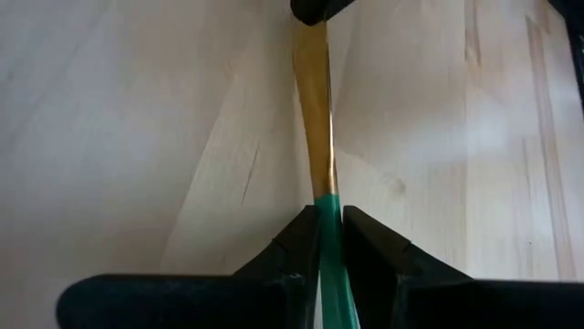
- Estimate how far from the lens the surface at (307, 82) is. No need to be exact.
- roughly 12 centimeters
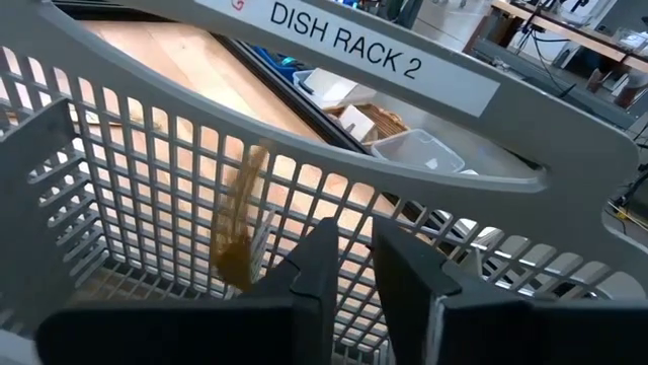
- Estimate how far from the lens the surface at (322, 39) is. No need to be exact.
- roughly 11 centimeters
